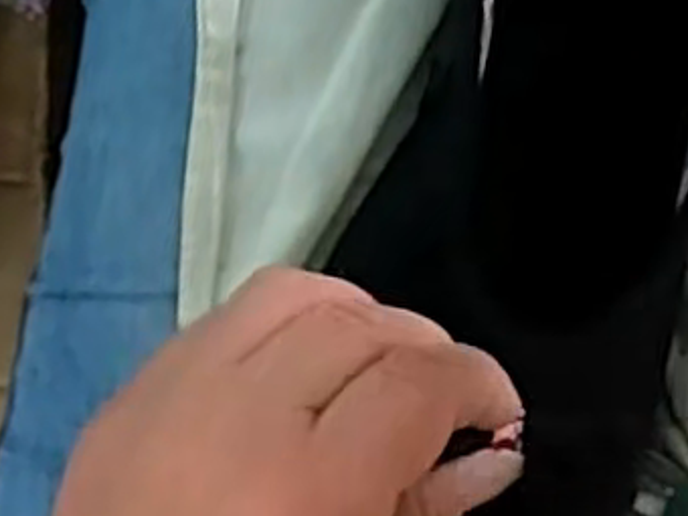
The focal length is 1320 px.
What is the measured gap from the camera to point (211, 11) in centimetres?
35.0

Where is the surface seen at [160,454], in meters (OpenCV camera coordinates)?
(-0.037, 0.040, 0.286)

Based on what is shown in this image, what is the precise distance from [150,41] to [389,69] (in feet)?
0.21

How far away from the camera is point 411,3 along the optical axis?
35.2 cm

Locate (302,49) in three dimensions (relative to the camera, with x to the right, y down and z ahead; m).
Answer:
(-0.011, -0.055, 0.353)

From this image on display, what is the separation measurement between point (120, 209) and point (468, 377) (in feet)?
0.42

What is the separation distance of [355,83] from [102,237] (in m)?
0.09

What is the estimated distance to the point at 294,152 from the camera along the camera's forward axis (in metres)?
0.36

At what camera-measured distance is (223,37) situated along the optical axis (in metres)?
0.35

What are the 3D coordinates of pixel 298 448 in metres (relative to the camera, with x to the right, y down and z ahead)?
(-0.009, 0.038, 0.277)

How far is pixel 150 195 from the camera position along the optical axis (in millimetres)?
369

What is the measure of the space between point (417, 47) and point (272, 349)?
0.346ft

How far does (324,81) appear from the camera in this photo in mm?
354

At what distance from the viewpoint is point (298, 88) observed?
1.164 feet

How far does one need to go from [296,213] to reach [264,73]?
0.125 ft

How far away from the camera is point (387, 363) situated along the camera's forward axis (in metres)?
0.29

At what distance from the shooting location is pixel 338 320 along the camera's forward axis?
297mm
